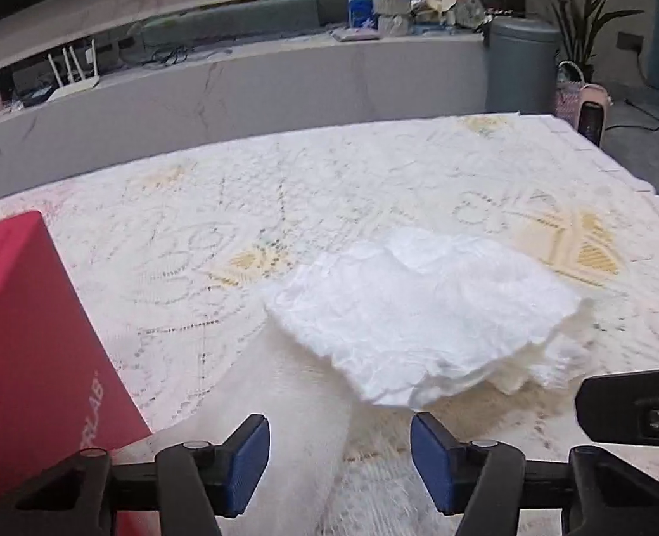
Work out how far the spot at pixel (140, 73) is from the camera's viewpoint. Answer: 4.7 ft or so.
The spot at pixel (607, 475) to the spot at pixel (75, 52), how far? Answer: About 6.3 ft apart.
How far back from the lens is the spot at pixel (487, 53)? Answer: It's 4.8 ft away.
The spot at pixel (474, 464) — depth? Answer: Maybe 0.3 ft.
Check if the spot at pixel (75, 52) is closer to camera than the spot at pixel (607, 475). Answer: No.
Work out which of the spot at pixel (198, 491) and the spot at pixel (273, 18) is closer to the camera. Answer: The spot at pixel (198, 491) sits closer.
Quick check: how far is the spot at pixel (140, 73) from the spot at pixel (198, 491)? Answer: I get 5.4 ft.
